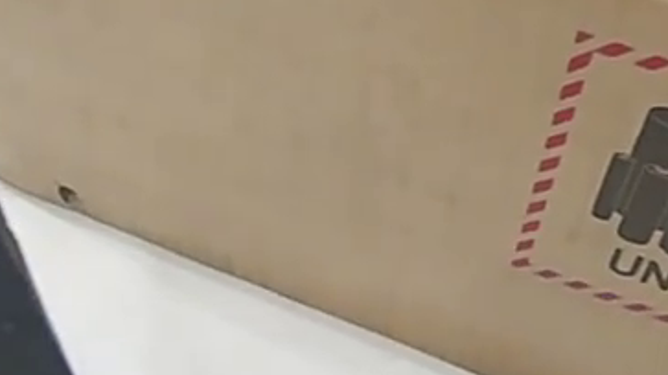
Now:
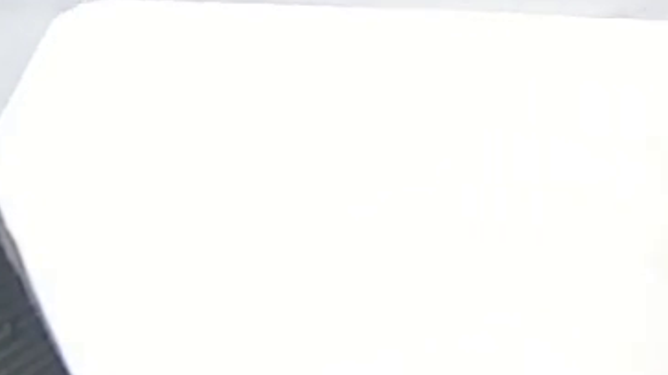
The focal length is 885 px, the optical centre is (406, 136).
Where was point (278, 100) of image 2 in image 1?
out of view
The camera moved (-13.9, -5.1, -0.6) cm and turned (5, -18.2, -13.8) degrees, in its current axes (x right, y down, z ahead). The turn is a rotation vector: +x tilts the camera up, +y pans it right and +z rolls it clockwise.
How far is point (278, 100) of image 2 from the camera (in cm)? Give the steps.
In image 1: out of view, so can't triangulate
Depth by eye ≈ 45.1 cm
